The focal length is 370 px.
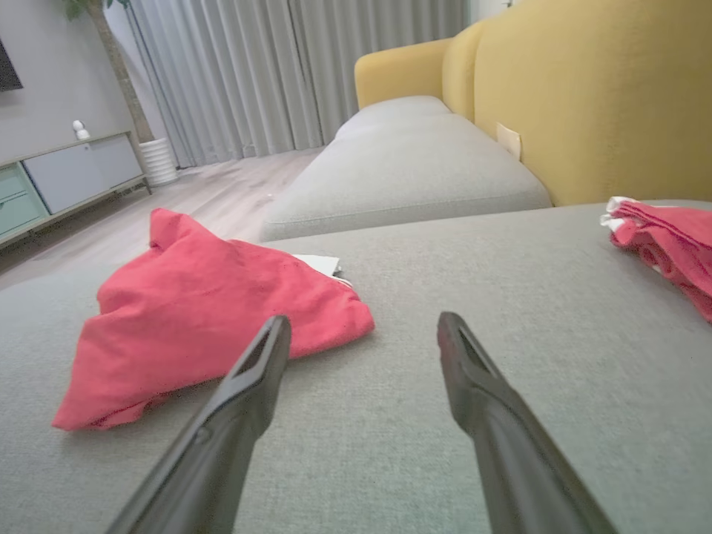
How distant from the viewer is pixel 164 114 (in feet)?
12.825

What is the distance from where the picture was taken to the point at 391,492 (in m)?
0.165

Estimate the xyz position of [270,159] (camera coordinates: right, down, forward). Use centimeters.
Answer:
(-83.4, -103.9, 365.4)

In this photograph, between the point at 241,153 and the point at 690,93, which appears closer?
the point at 690,93

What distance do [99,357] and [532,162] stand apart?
841 millimetres

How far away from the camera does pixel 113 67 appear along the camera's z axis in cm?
308.4

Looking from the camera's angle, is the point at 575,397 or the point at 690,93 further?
the point at 690,93

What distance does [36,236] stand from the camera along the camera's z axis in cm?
226.1

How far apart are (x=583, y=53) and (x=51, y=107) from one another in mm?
3412

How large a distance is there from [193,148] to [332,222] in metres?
3.966

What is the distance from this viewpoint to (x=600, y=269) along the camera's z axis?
0.959 ft

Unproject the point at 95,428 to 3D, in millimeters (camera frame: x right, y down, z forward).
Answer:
(-162, 100, 217)

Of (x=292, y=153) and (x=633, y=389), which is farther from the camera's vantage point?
(x=292, y=153)

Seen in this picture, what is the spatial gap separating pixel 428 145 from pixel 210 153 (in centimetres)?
370.2

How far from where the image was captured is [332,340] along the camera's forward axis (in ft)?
0.786

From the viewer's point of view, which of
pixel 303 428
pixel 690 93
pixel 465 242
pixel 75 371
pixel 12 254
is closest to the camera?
pixel 303 428

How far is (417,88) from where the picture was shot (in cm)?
272.3

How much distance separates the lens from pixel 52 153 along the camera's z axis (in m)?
2.204

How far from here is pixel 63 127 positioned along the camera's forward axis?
108.23 inches

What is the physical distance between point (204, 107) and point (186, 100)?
187 mm

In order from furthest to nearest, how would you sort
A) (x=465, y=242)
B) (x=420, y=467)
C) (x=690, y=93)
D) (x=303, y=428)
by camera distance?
(x=690, y=93) → (x=465, y=242) → (x=303, y=428) → (x=420, y=467)

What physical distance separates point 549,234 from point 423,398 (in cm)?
24.8

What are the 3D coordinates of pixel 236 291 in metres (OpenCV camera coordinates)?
(-0.076, 0.016, 0.235)
